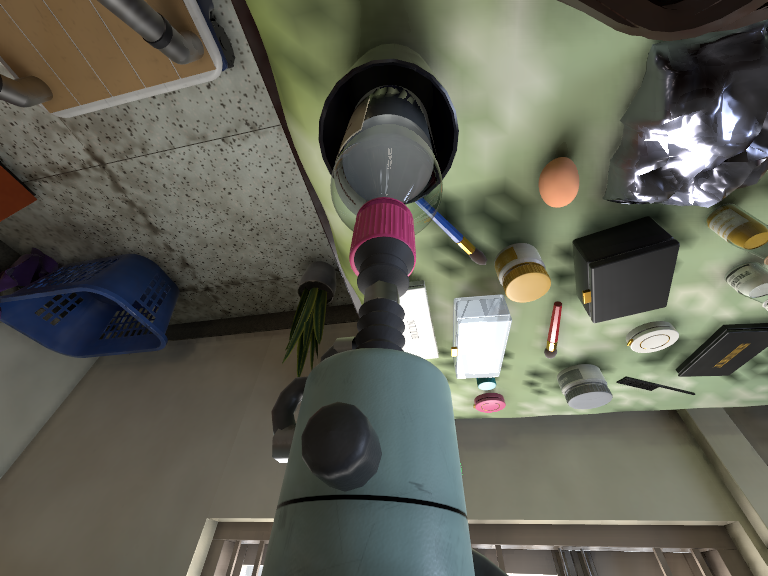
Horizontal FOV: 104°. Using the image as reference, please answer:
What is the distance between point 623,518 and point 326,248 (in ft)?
3.937

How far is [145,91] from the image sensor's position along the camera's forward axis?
0.733 metres

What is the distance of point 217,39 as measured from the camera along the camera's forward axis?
0.686 meters

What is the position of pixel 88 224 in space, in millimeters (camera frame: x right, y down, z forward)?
(-1154, -248, 1182)

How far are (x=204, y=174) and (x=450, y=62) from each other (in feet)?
3.324

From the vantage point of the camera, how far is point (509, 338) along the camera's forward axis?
573 mm

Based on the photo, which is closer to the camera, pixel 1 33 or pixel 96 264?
pixel 1 33

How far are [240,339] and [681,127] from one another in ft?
5.129

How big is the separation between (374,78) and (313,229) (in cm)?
91.5

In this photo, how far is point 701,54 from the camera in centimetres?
24.9

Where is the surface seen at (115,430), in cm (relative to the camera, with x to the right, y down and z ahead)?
(-108.7, 57.7, 122.5)

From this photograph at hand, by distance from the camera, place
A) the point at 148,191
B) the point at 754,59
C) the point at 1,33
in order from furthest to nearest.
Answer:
the point at 148,191 > the point at 1,33 > the point at 754,59

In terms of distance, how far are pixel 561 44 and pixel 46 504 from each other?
184.4 cm

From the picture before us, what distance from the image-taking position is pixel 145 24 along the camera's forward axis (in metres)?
0.537

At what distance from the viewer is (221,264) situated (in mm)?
1306

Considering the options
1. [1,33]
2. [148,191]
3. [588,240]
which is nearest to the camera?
[588,240]

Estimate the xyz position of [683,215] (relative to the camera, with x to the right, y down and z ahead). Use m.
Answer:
(0.377, -0.091, 0.381)

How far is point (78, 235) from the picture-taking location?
1.221m

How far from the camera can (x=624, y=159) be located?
31.2 centimetres

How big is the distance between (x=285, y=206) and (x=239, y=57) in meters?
0.434

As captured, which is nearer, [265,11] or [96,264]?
[265,11]

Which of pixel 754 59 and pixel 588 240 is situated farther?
pixel 588 240

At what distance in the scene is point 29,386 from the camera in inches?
50.67
